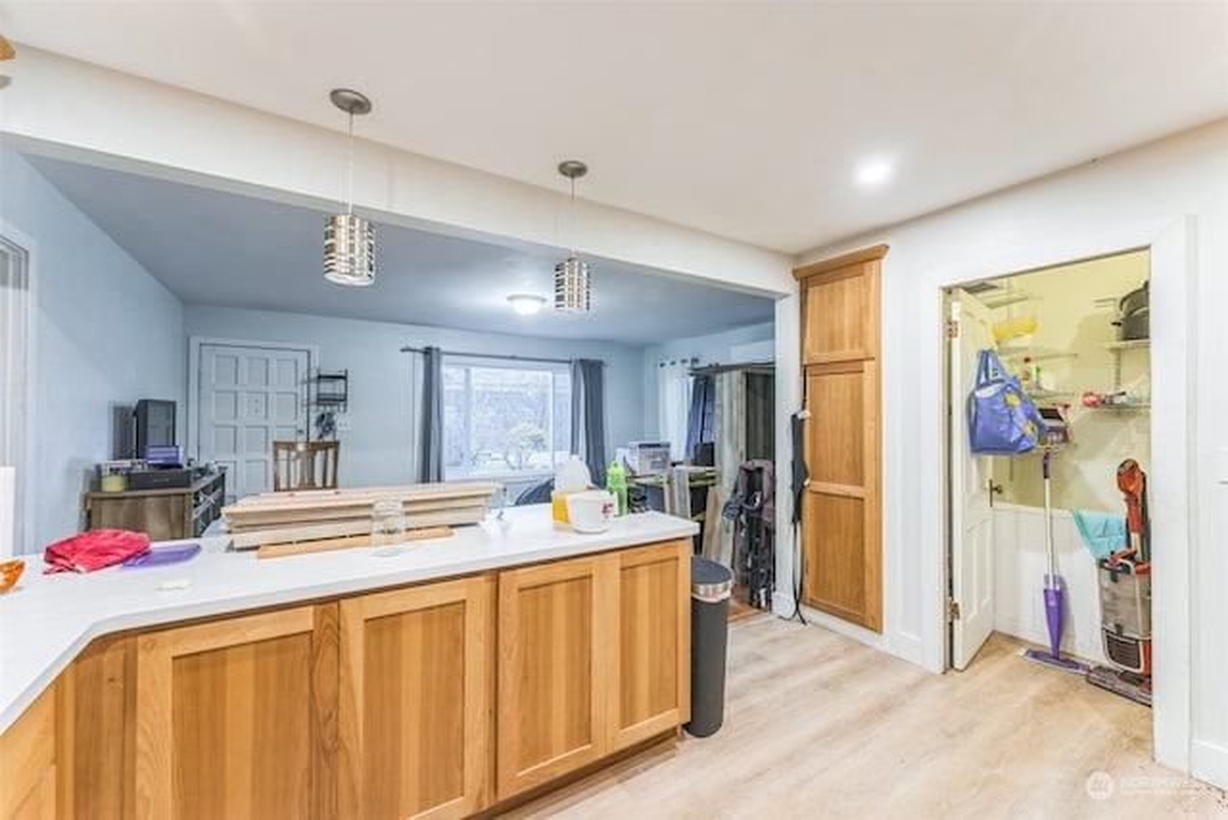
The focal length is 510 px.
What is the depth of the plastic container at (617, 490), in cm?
218.2
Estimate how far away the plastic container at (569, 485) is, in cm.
215.1
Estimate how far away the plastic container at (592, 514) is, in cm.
191.8
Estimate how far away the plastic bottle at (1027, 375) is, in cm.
313.9
